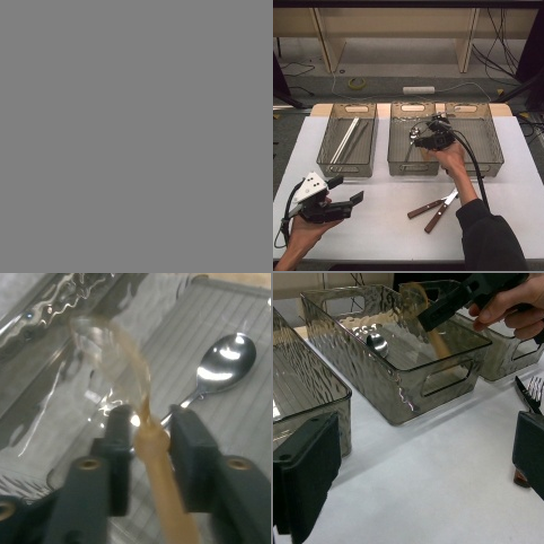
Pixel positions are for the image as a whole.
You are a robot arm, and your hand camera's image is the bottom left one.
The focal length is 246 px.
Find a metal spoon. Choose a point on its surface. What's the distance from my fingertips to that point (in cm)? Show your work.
Where the fingertips would meet: at (147, 422), depth: about 11.2 cm
Metal spoon: at (219, 367), depth: about 18.1 cm
Ahead = object depth - fingertip depth = 18.1 - 11.2 = 6.9 cm
Right of the fingertips: about 5.9 cm
Down from the fingertips: about -3.7 cm
Straight-line distance = sqrt(ahead^2 + right^2 + down^2) = sqrt(6.9^2 + 5.9^2 + (-3.7)^2) = 9.8 cm
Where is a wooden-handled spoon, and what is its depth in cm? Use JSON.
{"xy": [155, 447], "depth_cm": 8.9}
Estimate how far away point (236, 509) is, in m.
0.055
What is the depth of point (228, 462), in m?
0.070
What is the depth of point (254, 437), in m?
0.173
